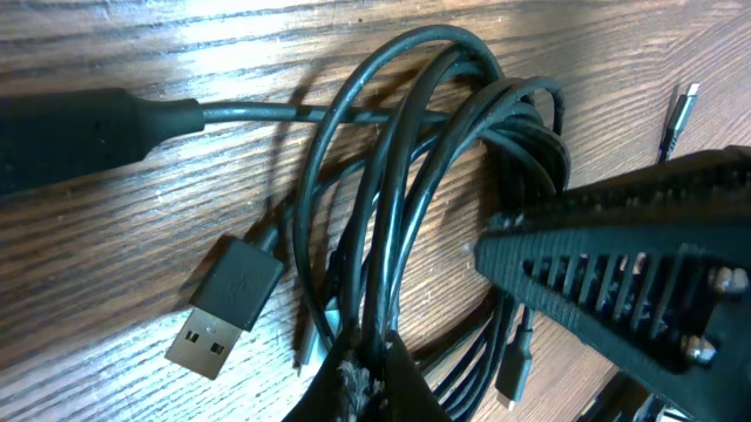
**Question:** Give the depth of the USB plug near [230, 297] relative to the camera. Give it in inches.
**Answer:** Estimated at 3.6 inches.

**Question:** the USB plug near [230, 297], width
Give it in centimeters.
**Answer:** 1.6 centimeters wide.

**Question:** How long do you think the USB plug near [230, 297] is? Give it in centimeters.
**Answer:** Maybe 3.4 centimeters.

